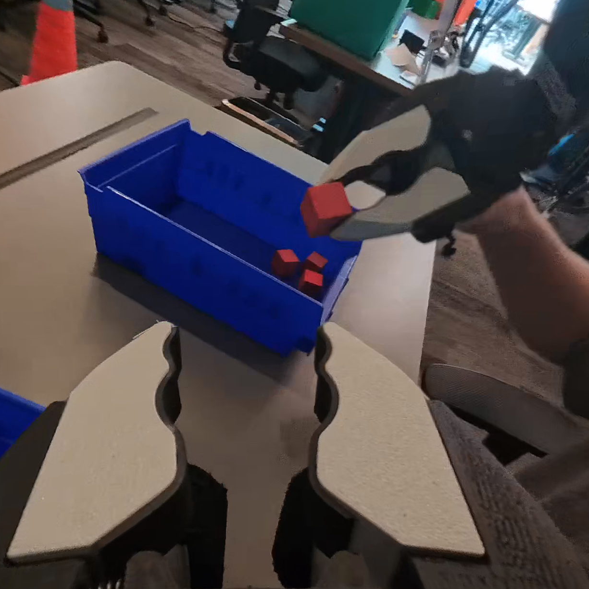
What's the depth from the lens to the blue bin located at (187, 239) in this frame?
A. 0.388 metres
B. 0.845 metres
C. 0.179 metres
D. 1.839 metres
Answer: A
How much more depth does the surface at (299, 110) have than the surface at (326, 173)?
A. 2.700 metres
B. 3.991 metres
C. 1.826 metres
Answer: A
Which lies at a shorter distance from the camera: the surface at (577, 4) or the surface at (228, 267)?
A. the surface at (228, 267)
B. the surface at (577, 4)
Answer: B
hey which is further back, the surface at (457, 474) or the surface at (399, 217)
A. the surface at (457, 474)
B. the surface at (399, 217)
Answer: B
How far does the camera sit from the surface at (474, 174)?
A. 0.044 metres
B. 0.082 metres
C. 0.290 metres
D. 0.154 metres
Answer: C
